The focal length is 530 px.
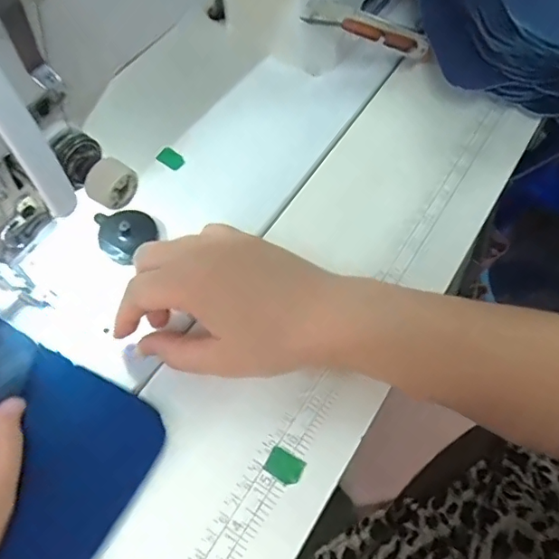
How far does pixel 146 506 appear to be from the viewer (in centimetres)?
26.9

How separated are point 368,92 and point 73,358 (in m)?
0.31

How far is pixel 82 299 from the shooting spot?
33.1 cm

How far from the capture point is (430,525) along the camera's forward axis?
0.41m

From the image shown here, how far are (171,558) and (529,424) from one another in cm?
21.3

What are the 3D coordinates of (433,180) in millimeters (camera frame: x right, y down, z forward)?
(113, -72, 381)

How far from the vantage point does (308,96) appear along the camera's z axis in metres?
0.42

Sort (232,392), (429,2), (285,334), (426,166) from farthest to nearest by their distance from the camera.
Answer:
(429,2) → (426,166) → (232,392) → (285,334)

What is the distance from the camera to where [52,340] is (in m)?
0.31

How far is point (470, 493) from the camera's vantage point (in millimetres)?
409

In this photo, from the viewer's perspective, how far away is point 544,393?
0.987 ft

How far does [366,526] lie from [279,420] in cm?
22.0

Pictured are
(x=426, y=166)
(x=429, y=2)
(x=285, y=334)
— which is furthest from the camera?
(x=429, y=2)

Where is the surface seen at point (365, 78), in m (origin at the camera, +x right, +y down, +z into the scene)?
(0.072, -0.166, 0.434)

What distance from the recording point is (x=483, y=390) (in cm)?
29.9

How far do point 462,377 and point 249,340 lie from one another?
12.5 cm

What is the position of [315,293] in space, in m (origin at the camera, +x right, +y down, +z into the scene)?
(0.018, 0.007, 0.271)

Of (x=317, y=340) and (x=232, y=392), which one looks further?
(x=232, y=392)

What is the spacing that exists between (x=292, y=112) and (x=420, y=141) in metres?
0.10

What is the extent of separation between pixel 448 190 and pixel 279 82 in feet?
0.52

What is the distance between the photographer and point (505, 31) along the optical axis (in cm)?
37.6

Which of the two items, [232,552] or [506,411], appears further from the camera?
[506,411]

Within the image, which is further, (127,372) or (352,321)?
(127,372)
